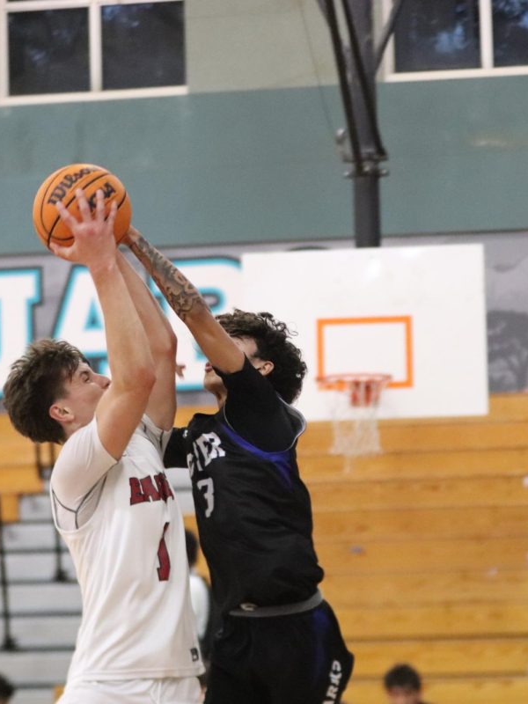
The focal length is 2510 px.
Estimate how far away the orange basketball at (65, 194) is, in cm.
697.2
